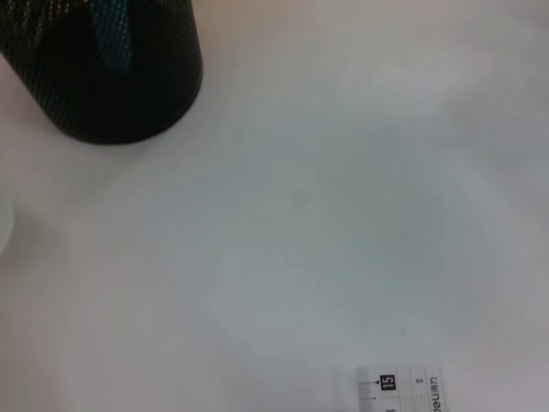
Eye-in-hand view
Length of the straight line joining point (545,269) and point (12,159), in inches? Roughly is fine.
around 9 inches
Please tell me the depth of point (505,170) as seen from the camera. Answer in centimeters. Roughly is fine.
around 23 centimeters
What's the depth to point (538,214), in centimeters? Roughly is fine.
around 23 centimeters
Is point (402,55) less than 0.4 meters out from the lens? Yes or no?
yes
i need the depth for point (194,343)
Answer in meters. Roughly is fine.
around 0.21 meters
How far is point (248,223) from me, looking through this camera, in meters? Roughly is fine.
around 0.23 meters
